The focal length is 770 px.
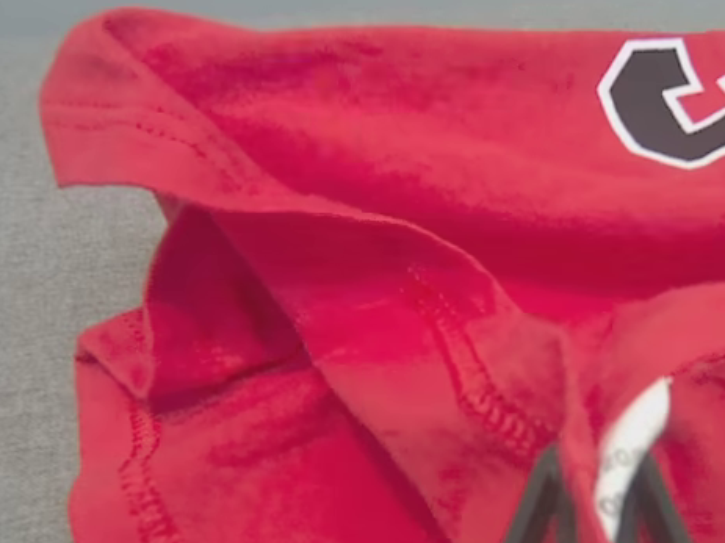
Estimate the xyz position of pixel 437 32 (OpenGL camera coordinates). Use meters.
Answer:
(0.018, 0.056, -0.196)

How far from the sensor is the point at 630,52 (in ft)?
0.662

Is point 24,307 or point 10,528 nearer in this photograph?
point 10,528

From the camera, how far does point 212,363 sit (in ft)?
0.633

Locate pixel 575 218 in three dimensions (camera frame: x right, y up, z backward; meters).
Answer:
(0.047, 0.013, -0.173)

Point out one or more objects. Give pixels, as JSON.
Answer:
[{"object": "small white tag", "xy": [628, 440]}]

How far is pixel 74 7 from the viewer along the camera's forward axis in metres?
0.673

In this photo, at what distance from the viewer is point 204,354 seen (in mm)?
193

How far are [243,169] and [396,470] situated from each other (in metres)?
0.071

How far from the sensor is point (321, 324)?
18.2 cm

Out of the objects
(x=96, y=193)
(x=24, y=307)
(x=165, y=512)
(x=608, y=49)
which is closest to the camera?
(x=165, y=512)

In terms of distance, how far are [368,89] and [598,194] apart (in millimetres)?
58

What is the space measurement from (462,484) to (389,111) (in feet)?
0.295

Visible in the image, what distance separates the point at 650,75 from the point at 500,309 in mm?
80

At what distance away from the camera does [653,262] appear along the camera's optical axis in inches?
6.75

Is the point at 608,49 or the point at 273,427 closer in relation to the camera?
the point at 273,427

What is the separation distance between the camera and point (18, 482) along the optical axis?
0.196m

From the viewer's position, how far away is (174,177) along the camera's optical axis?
6.88 inches
